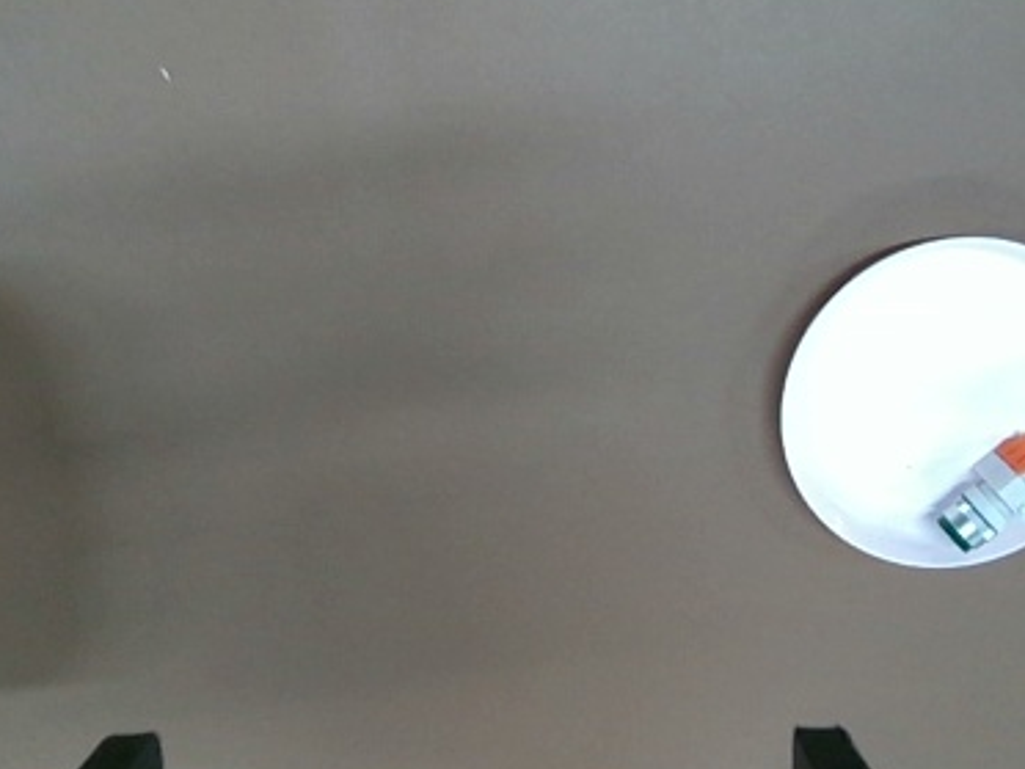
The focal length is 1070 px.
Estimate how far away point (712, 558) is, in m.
0.611
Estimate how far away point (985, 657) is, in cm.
62.9
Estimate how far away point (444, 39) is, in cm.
53.2
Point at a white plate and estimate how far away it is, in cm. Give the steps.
Location: (968, 343)
Edge pixels: (956, 238), (956, 566)
Size in the image = 566 - 238 = 328 px
Physical size ≈ 18.2 cm
Depth = focal length × physical size / size in the image = 1070 × 18.2 / 328 = 59.4 cm
